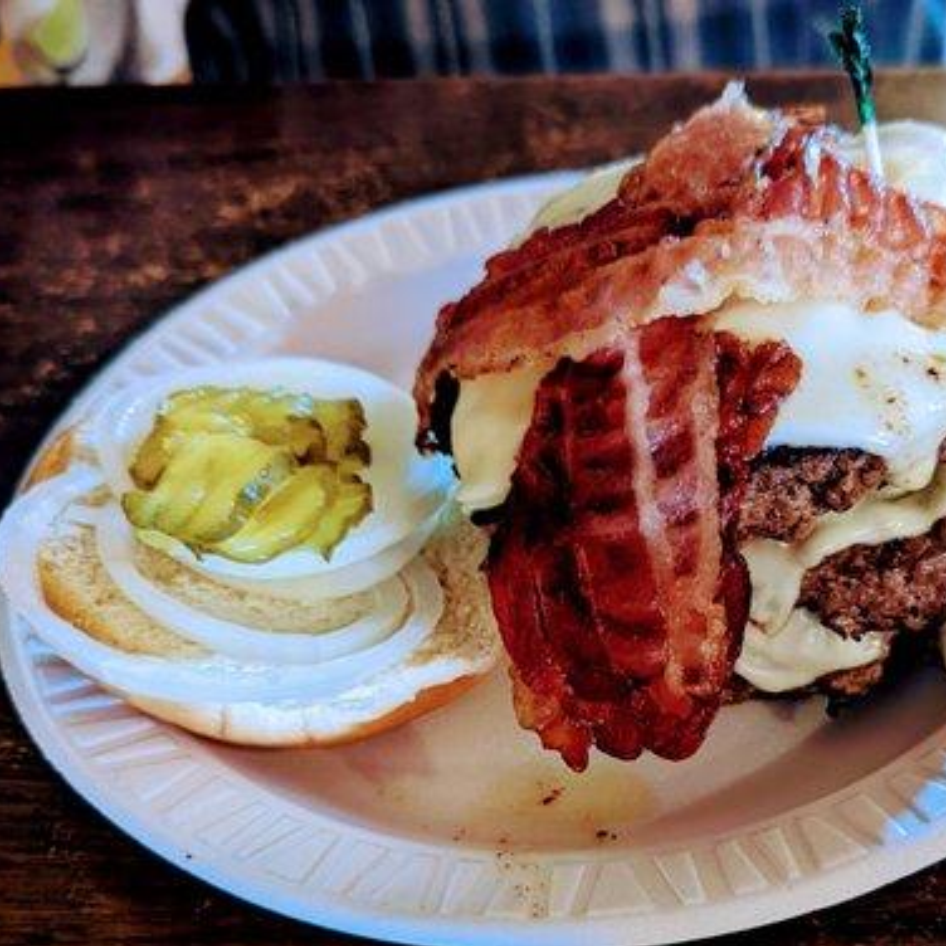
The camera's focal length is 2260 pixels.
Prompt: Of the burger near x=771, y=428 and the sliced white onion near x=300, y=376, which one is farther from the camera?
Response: The sliced white onion.

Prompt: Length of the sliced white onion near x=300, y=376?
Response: 3.3 in.

